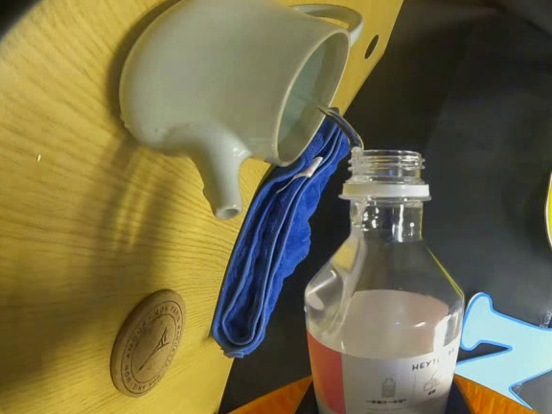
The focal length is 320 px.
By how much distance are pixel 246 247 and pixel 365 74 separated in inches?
20.47

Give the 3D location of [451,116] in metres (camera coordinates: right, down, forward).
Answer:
(0.354, -0.234, 0.559)

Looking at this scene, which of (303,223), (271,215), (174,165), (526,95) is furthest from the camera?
(526,95)

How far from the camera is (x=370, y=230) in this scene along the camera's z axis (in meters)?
0.097

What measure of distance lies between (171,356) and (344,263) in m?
0.204

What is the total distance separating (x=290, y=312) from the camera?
49.2 cm

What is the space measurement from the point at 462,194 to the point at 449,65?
0.402 metres

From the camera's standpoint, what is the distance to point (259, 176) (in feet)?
1.057

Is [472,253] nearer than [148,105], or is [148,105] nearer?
[148,105]

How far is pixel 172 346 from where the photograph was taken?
221 mm

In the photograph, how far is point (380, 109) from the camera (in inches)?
23.11

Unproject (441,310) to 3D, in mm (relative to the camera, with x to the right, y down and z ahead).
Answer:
(50, 36, 80)

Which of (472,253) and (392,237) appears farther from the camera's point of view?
(472,253)

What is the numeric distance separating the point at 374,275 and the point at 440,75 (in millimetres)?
725

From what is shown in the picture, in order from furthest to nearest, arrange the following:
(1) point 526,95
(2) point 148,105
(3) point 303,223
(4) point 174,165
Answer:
(1) point 526,95 → (3) point 303,223 → (4) point 174,165 → (2) point 148,105

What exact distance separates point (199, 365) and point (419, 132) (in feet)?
1.923

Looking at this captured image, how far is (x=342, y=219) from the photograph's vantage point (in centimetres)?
53.1

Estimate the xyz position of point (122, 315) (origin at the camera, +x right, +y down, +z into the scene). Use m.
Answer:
(-0.105, 0.070, 0.170)

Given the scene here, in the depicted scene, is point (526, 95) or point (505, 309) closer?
point (505, 309)

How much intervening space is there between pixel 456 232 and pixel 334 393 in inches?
19.75

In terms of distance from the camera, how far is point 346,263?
98mm

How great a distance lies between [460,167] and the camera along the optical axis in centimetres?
51.7

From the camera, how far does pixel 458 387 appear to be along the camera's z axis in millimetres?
89
